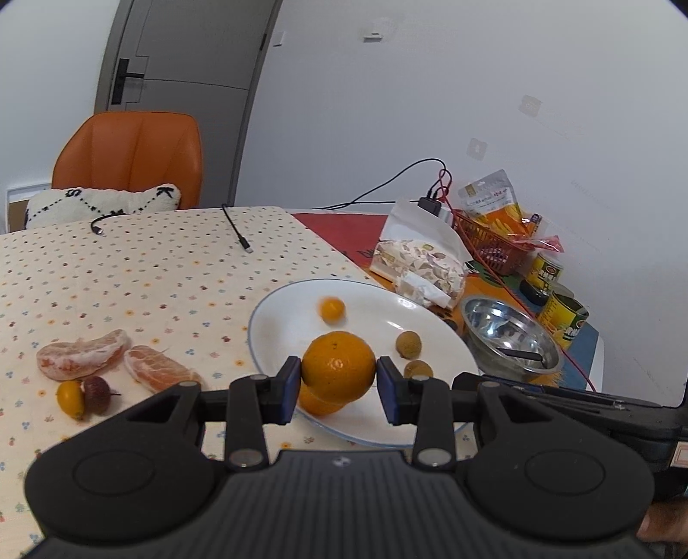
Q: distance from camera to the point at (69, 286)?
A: The camera is separated from the point at (69, 286) by 0.257 metres.
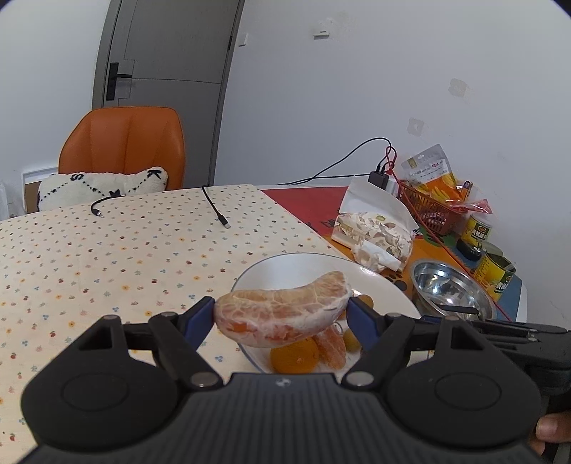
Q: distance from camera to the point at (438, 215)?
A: The camera is separated from the point at (438, 215) by 0.614 metres.
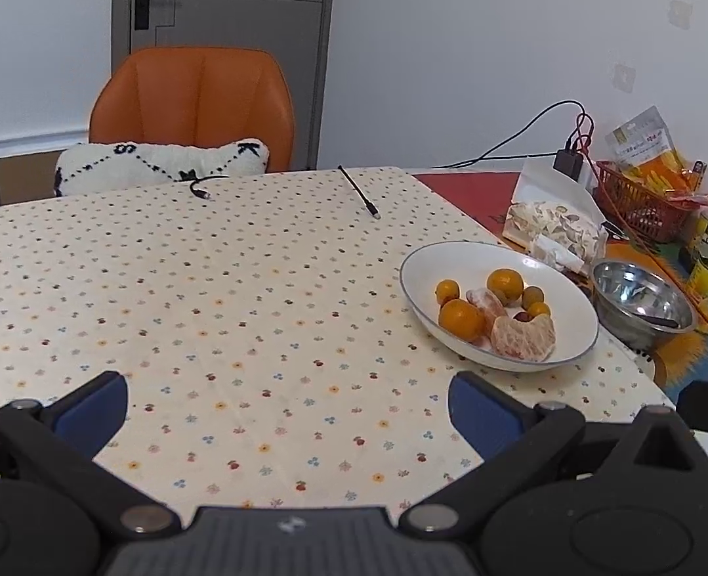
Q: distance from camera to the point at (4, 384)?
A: The camera is separated from the point at (4, 384) by 0.305 metres.
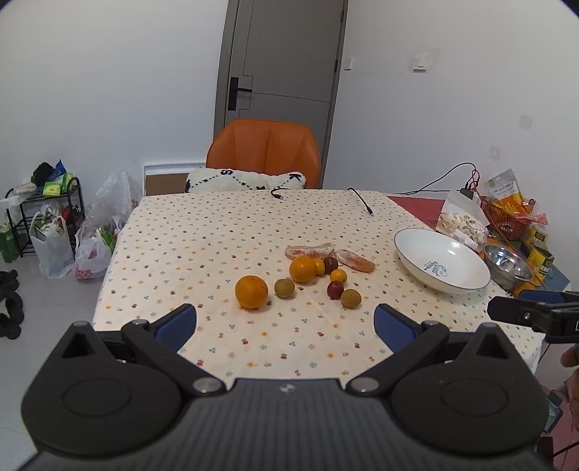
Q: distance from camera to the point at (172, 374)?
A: The camera is separated from the point at (172, 374) by 0.062 metres.
